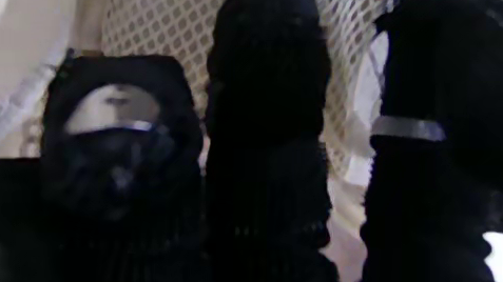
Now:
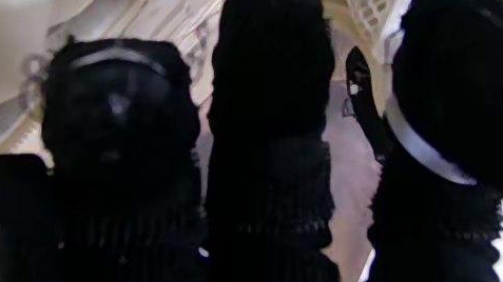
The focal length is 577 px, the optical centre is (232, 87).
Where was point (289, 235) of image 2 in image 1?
on the gripper
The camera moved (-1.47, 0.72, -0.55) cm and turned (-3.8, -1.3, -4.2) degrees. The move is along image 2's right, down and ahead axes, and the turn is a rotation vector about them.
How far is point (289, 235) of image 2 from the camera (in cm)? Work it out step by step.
Same point in image 1: it moves with the camera, so can't triangulate
Depth ~ 9.8 cm
